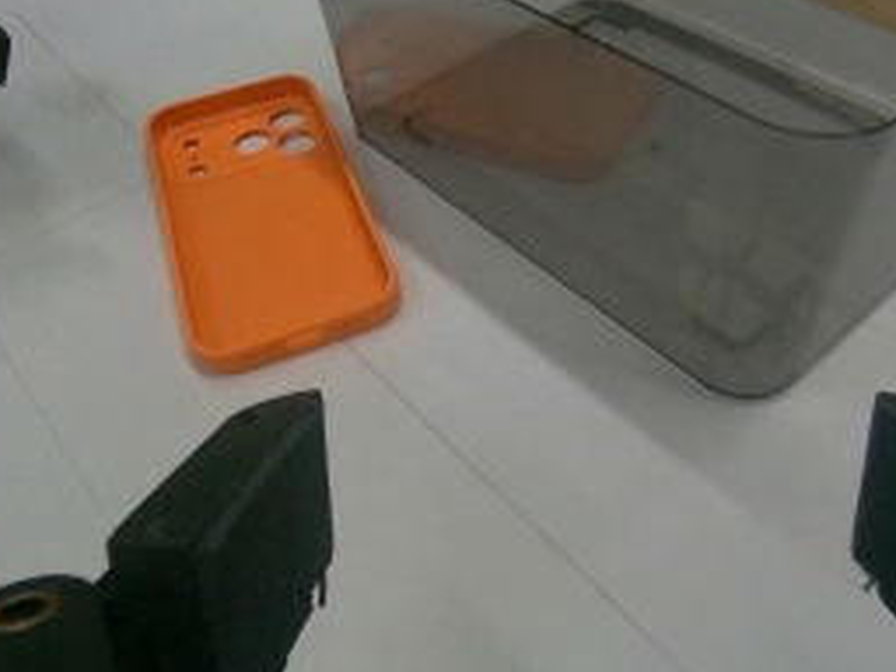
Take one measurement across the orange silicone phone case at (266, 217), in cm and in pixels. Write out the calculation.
Real span: about 7.8 cm
Endpoints: (169, 250), (358, 187)
Span in the image = sqrt((358 - 169)^2 + (250 - 187)^2) = 199 px
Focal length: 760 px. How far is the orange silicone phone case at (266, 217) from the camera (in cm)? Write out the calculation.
Depth = focal length * real span / span in the image = 760 * 7.8 / 199 = 29.8 cm
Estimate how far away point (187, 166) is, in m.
0.326
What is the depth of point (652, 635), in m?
0.201
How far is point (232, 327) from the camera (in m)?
0.271
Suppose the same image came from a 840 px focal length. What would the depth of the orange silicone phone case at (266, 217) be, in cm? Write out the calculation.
Depth = focal length * real span / span in the image = 840 * 7.8 / 199 = 32.9 cm
